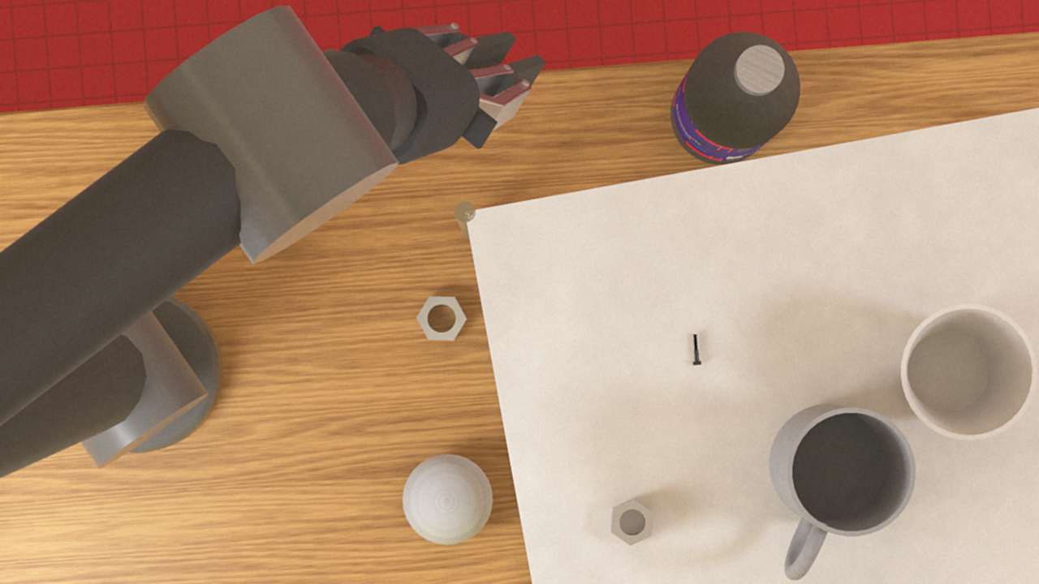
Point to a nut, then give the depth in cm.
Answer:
(425, 313), 186.2 cm

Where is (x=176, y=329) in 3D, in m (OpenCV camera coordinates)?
(-0.250, 0.027, 1.843)

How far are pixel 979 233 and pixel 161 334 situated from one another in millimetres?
552

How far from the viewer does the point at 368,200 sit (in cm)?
188.1

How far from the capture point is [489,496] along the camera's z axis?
1.832 metres

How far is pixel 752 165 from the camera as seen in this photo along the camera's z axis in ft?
5.290

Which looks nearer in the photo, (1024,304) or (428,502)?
(1024,304)

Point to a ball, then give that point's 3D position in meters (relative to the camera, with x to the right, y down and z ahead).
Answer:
(447,499), at (-0.051, 0.148, 1.810)

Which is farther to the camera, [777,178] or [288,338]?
[288,338]

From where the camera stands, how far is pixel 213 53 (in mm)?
1255

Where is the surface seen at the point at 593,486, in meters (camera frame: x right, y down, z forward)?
(0.047, 0.123, 1.608)

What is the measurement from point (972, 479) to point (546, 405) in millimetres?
275

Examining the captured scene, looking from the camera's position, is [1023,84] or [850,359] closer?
[850,359]

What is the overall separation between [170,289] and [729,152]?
1.940 feet

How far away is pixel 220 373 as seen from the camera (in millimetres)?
1856

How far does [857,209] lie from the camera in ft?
5.288

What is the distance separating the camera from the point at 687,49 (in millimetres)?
2652

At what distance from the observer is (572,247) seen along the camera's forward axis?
1611mm

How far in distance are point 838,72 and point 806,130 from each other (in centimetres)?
4.9
